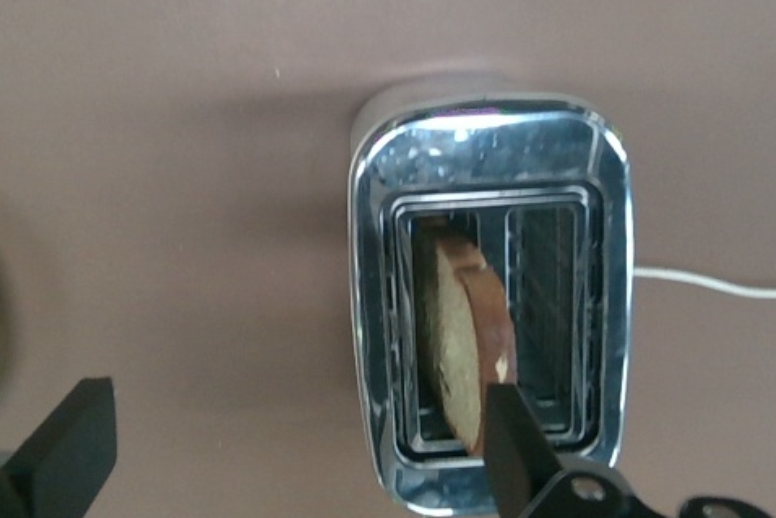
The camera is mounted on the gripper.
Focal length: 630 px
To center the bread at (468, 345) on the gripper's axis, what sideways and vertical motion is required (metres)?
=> right 0.072; down 0.046
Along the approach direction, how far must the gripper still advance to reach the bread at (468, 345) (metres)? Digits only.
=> 0.145
